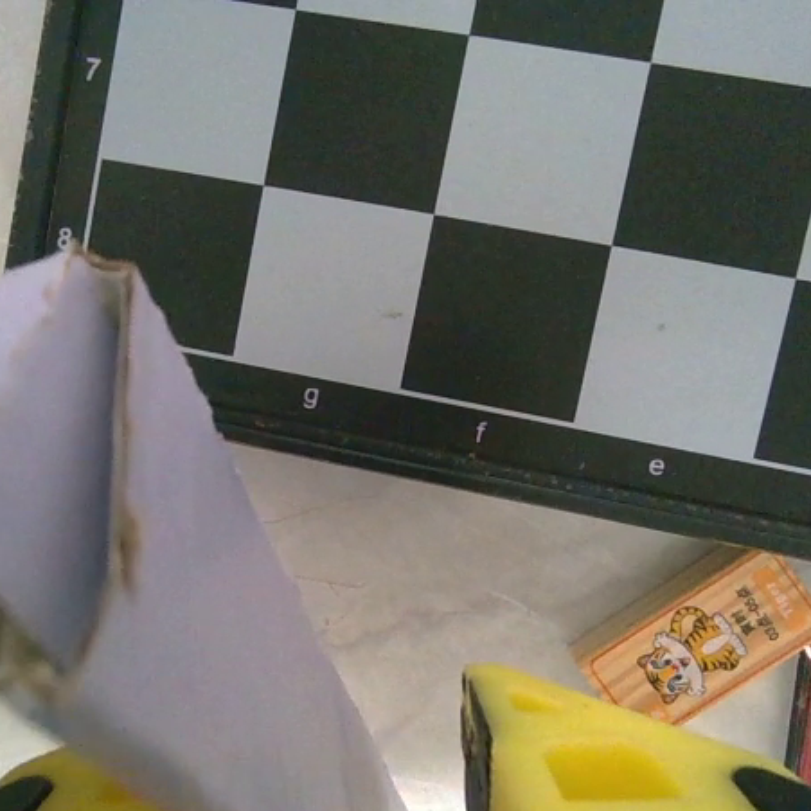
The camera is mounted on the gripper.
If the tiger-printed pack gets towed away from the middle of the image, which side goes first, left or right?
Right.
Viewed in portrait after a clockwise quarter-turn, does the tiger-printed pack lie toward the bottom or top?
Bottom.
